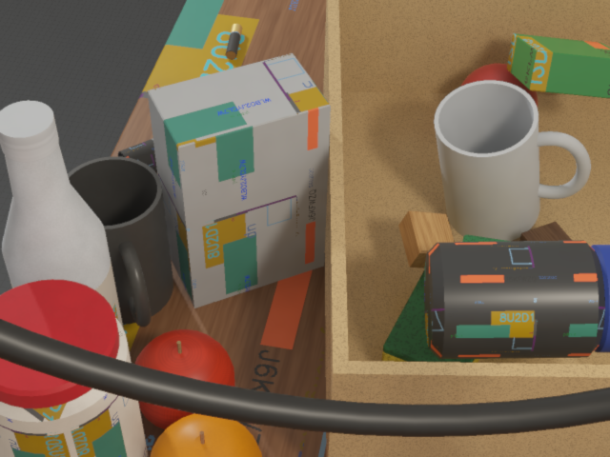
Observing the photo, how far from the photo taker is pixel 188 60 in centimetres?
94.6

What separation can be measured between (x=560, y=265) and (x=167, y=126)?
256mm

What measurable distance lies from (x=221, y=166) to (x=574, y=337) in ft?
0.80

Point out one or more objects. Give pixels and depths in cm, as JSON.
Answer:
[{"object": "block", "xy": [423, 234], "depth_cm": 70.4}, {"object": "box", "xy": [242, 176], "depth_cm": 66.8}]

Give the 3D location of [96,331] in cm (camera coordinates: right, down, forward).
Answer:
(-11.0, 5.4, 53.4)

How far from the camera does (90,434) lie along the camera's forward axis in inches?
21.32

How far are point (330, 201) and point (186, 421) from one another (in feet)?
0.54

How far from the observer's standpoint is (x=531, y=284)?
588 mm

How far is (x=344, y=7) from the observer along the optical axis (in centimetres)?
84.4

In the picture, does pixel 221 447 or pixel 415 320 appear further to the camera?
pixel 415 320

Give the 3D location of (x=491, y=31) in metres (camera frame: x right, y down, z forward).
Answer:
(0.158, -0.167, 0.860)

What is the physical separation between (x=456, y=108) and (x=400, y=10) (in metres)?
0.14

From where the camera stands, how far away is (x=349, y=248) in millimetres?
776

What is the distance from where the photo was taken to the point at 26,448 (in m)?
0.54

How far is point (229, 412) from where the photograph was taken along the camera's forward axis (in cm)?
31.8

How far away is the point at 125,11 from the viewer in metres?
2.11

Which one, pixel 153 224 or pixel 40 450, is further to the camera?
pixel 153 224
